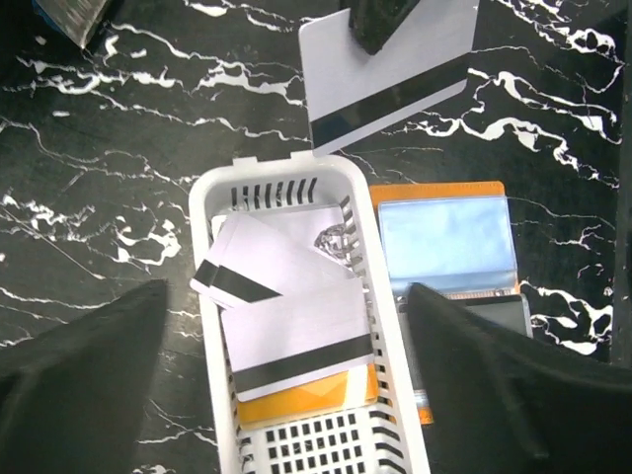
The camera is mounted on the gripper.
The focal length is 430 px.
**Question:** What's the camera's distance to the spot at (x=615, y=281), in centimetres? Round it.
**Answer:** 33 centimetres

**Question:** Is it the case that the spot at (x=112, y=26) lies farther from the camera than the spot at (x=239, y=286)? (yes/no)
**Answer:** yes

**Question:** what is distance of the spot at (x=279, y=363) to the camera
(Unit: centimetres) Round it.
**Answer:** 24 centimetres

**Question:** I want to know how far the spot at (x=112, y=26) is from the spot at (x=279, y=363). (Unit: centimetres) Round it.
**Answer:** 27 centimetres

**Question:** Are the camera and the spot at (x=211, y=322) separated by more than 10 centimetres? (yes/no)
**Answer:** yes

